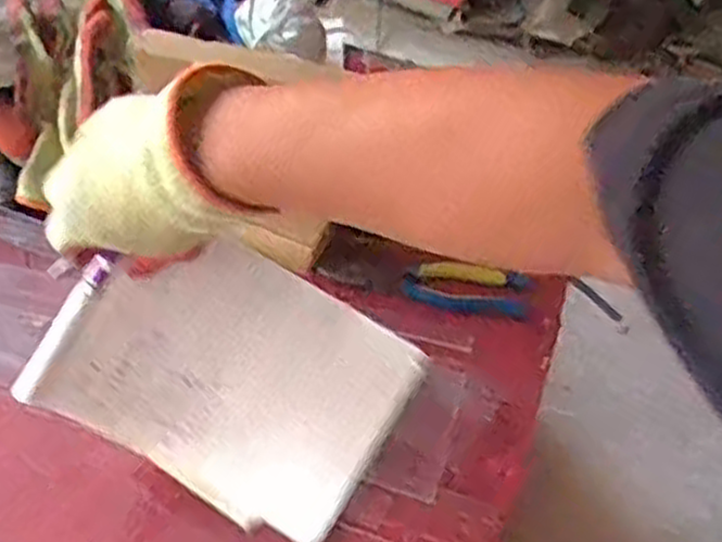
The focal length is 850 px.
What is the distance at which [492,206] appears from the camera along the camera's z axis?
0.40m

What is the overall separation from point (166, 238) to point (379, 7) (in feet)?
7.95

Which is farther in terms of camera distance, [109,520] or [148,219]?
[109,520]

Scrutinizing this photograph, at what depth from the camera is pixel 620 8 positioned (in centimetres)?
250.0

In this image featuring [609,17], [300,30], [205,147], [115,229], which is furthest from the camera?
[609,17]

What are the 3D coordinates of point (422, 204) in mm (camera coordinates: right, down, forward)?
(31, -33, 423)

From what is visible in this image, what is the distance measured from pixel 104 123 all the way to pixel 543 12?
2.26 m

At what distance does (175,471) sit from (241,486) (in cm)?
5.2

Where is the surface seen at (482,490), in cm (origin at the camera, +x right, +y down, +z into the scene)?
(9.8, 17.6, 68.1)

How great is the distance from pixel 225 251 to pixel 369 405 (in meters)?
0.17

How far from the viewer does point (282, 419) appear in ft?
2.19

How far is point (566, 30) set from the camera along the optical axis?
8.495ft

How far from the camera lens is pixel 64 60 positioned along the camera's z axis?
820 millimetres

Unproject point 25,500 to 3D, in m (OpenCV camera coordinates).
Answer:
(-0.256, 0.175, 0.642)

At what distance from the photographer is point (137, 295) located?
0.64 m

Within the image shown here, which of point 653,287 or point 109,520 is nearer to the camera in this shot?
point 653,287

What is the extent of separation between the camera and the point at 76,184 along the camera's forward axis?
20.34 inches

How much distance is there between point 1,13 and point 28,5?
2.9 cm

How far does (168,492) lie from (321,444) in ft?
0.40

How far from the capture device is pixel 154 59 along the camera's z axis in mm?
665

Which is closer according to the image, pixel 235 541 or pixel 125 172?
pixel 125 172

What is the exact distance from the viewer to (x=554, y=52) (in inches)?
105.19

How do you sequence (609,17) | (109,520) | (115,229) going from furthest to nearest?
(609,17)
(109,520)
(115,229)
